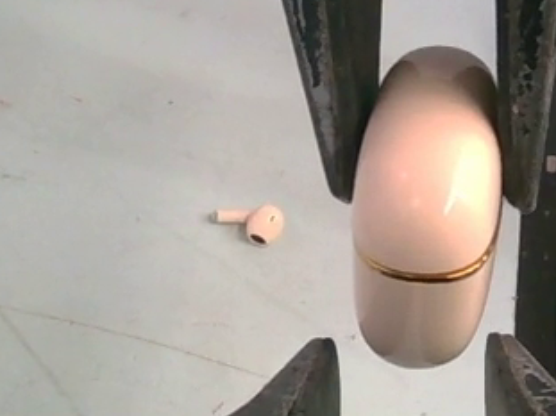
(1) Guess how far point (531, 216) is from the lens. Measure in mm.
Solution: Around 402 mm.
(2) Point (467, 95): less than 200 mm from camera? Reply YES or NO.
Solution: YES.
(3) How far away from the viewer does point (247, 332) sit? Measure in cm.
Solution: Around 32.0 cm.
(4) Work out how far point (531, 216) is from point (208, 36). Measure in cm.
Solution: Around 20.9 cm.
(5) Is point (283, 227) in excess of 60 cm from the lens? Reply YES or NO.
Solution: NO.
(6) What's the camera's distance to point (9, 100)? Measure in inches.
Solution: Around 15.7 in.
